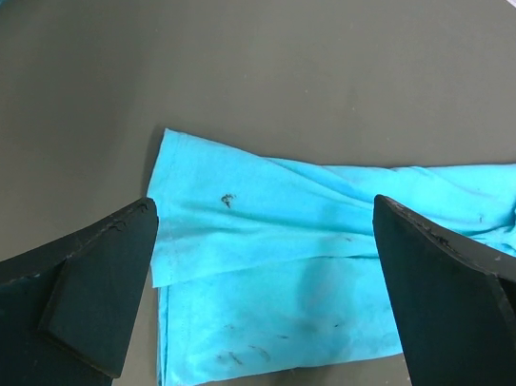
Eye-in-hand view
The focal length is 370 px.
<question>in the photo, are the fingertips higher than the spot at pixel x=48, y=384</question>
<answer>Yes.</answer>
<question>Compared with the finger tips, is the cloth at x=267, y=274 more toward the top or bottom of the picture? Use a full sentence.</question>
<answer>The cloth at x=267, y=274 is closer to the bottom edge than the finger tips.</answer>
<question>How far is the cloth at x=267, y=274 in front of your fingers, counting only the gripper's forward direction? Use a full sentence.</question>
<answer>Along the gripper's pointing direction, the cloth at x=267, y=274 lies ahead of the fingertips by 5.0 centimetres.</answer>
